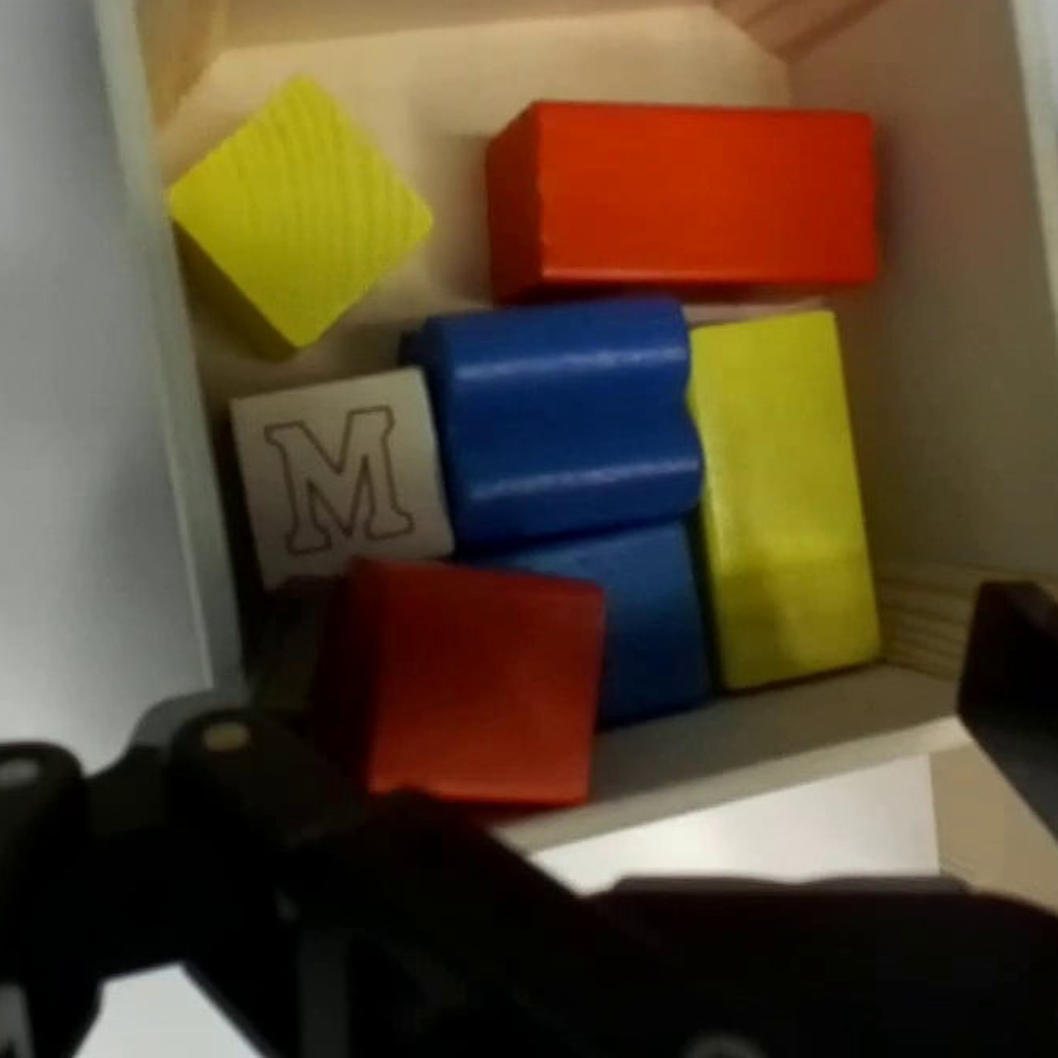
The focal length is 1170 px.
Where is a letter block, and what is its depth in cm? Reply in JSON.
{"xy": [339, 476], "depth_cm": 18.0}
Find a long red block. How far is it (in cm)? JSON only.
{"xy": [696, 195], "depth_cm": 19.1}
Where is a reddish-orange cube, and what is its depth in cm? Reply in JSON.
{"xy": [485, 682], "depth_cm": 16.0}
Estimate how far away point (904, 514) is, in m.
0.205
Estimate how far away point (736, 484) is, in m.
0.193
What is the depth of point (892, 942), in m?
0.090
